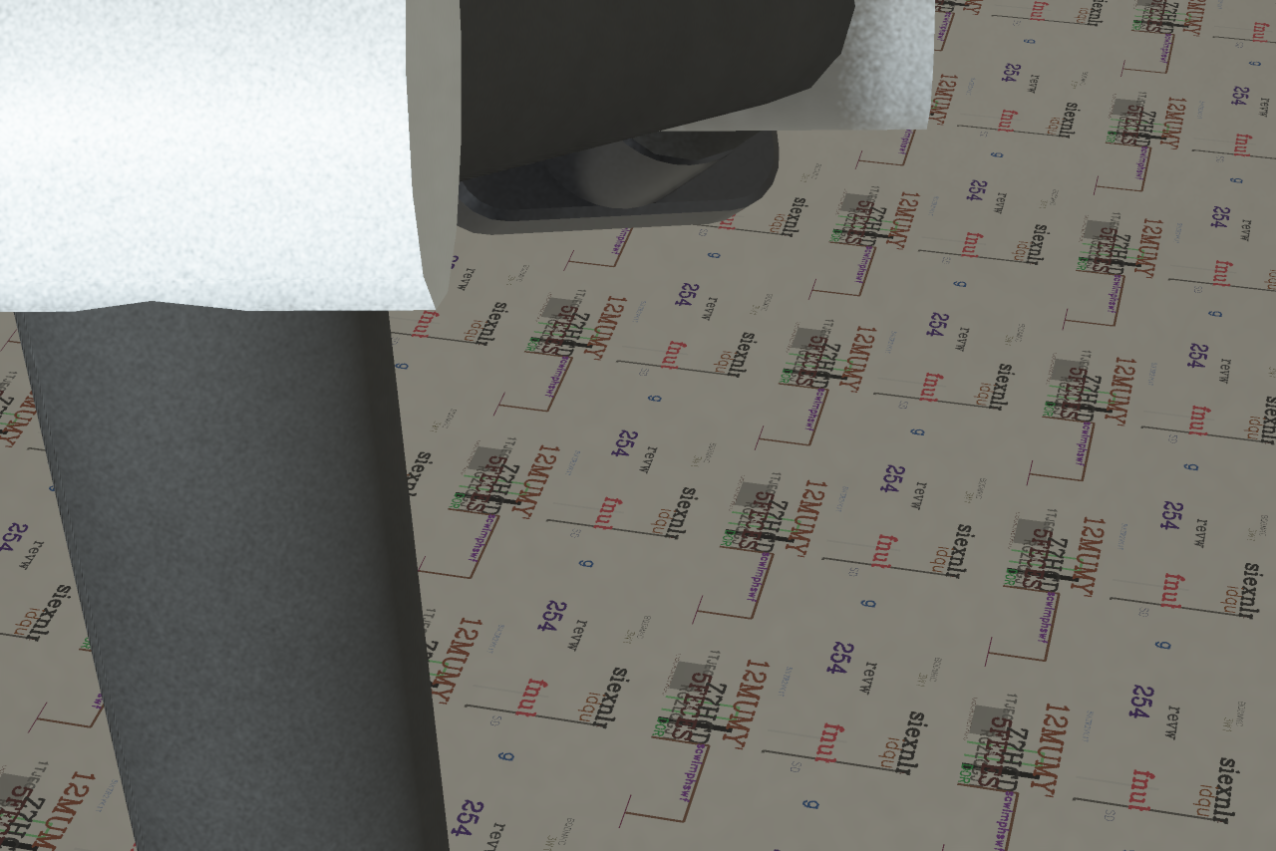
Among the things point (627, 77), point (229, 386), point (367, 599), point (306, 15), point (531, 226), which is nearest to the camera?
point (306, 15)

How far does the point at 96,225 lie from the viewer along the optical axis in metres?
0.36

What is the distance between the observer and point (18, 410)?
256.5cm

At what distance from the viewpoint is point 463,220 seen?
827mm

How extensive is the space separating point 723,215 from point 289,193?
0.50 metres

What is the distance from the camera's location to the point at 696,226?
2780mm

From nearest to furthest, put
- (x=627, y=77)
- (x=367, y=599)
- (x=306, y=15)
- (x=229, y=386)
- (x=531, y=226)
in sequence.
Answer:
(x=306, y=15), (x=229, y=386), (x=367, y=599), (x=627, y=77), (x=531, y=226)

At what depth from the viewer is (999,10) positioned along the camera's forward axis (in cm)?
311.2

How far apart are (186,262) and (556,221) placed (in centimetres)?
46.4

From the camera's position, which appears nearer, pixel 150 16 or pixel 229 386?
pixel 150 16

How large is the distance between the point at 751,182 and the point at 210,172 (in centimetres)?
49.5

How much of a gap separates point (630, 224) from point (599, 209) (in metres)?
0.02

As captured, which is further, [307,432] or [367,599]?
[367,599]

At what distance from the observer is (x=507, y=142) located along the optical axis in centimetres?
46.5

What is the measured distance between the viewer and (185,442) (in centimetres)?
39.6

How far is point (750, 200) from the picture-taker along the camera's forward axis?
84.1cm

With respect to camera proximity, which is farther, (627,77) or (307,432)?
(627,77)

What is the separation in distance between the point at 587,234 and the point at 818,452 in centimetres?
41.2

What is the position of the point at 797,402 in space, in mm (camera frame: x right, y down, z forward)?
(141, -21, 2546)

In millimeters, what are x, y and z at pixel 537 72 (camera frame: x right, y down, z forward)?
(-16, -56, 457)

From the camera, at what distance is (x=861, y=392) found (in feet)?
8.38

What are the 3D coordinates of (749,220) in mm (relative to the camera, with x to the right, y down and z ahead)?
(108, -200, 2786)

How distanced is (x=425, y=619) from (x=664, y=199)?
1.52m
